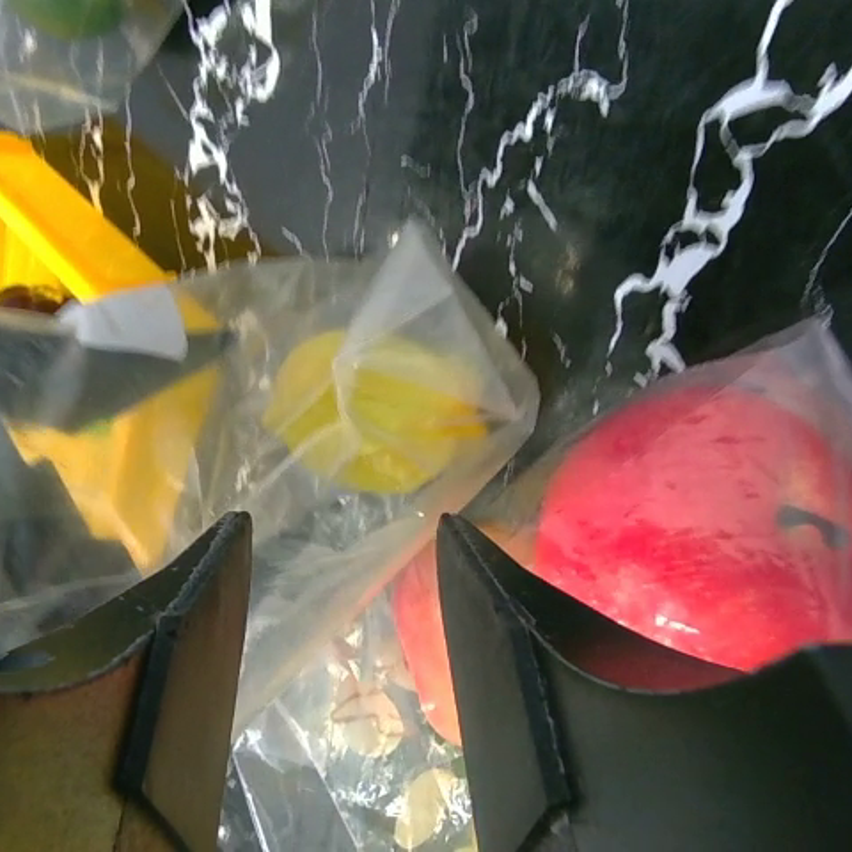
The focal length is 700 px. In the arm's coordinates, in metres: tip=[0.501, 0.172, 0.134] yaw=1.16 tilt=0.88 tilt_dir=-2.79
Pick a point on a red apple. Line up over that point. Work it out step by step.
Red apple: at (705, 519)
Going straight down, the gripper lands at: (573, 413)
Error right in the image ≈ 0.058 m
Error up in the image ≈ -0.001 m
Image right, in the arm's axes = (cos(yaw), sin(yaw)) = (cos(1.16), sin(1.16)) = (0.399, 0.917)
Image up, in the arm's axes = (-sin(yaw), cos(yaw)) = (-0.917, 0.399)
Move = error right * image right + error up * image up = 0.058 * (0.399, 0.917) + (-0.001) * (-0.917, 0.399) = (0.024, 0.053) m
Target = tip + move = (0.501, 0.172) + (0.024, 0.053) = (0.525, 0.225) m
Length of the move = sqrt(0.024^2 + 0.053^2) = 0.058 m
Lined up before the move (within 0.02 m)? 0.058 >= 0.02, so no
